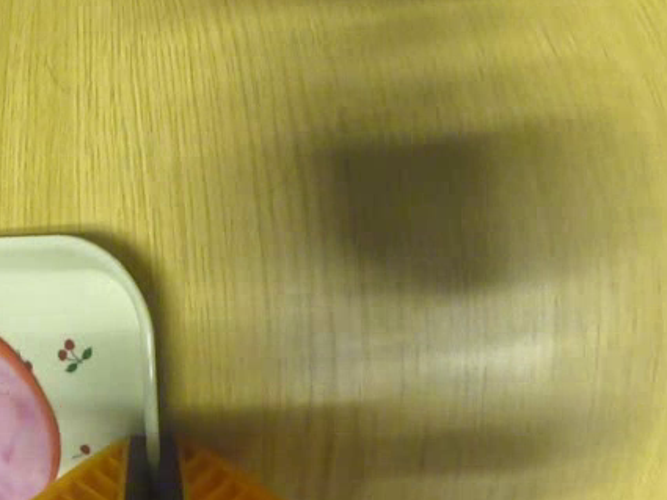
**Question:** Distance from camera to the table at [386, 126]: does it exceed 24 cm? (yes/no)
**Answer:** No.

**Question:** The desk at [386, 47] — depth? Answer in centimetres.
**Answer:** I'd say 13.7 cm.

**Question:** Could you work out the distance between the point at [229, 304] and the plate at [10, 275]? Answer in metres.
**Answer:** My estimate is 0.081 m.

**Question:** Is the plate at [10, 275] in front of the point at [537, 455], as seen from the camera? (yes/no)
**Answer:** No.

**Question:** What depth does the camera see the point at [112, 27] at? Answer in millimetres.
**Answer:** I'd estimate 151 mm.

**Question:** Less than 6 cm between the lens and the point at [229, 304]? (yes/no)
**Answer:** No.

